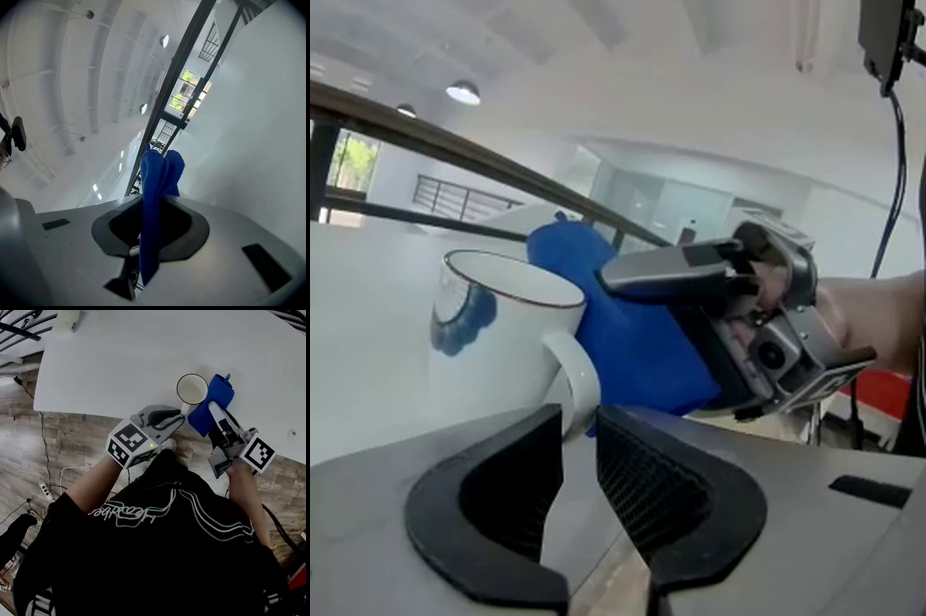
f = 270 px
Question: From where the camera sits, does the point at column 573, row 143 lie nearer than the point at column 735, row 124?
Answer: No

Question: Along the viewing direction, how far away is the mug at pixel column 488, row 329? Answer in a sentence.
Answer: The distance from the camera to the mug at pixel column 488, row 329 comes out to 0.4 ft.

Question: the point at column 703, row 61 further from lens than the point at column 673, row 488
Answer: Yes

